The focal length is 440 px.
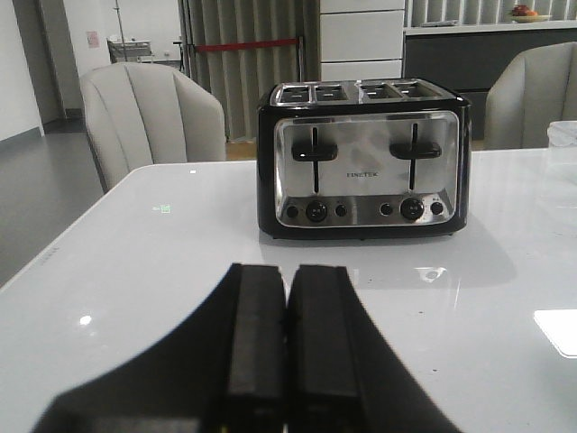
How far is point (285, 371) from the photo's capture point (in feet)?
0.255

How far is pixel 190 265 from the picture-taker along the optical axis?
20.79 inches

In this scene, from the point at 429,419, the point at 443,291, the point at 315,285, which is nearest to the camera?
the point at 429,419

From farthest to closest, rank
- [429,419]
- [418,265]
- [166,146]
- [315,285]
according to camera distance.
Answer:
[166,146]
[418,265]
[315,285]
[429,419]

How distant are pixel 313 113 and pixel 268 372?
0.448m

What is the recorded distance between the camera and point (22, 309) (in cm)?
45.8

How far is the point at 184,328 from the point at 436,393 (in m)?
0.304

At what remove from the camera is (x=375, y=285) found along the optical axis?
470mm

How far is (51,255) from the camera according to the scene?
56.6cm

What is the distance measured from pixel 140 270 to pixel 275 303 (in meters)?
0.463

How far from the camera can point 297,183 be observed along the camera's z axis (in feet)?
1.764

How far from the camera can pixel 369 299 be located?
1.462ft

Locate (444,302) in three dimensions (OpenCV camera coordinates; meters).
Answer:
(0.152, 0.104, 0.435)

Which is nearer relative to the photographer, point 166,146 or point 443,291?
point 443,291

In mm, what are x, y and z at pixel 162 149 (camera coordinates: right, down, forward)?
(-444, -165, 1557)

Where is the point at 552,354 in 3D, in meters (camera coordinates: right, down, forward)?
(0.216, 0.129, 0.366)

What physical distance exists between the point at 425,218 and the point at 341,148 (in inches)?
5.25

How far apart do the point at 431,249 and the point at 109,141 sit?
3.626 feet

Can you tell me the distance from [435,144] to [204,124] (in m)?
1.217

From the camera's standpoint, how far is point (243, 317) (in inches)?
3.62

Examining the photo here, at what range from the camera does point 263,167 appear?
20.94 inches

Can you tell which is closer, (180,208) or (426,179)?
(426,179)

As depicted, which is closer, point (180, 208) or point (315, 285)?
point (315, 285)
